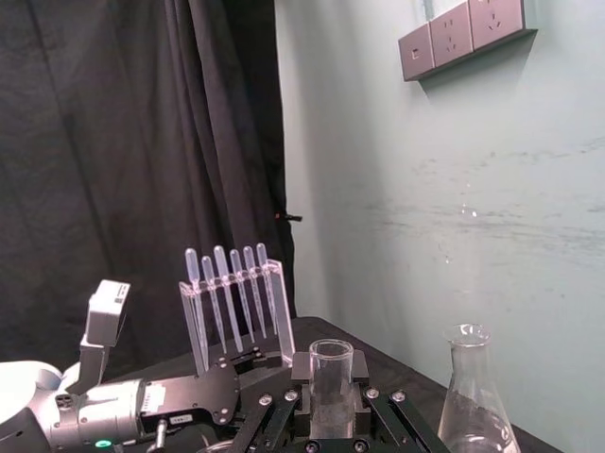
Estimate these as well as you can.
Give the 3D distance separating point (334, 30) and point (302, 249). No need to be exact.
I get 82 centimeters.
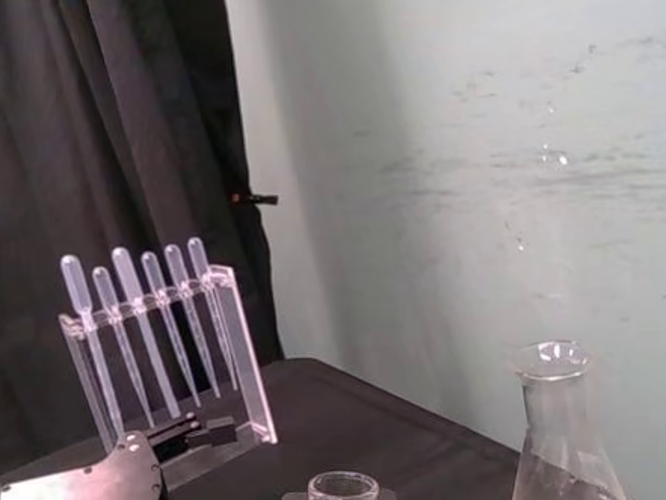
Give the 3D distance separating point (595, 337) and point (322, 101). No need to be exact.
I get 65 centimeters.
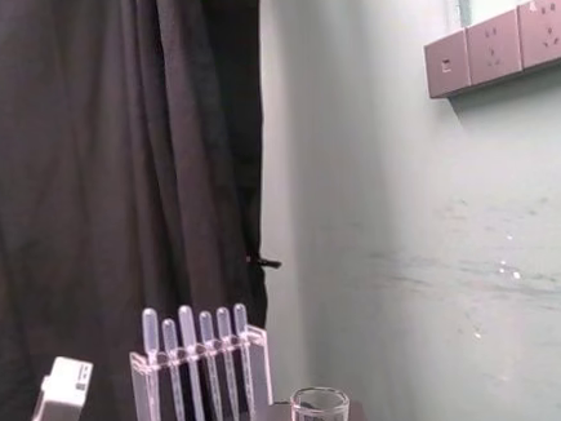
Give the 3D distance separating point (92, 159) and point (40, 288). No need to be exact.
I get 31 centimeters.
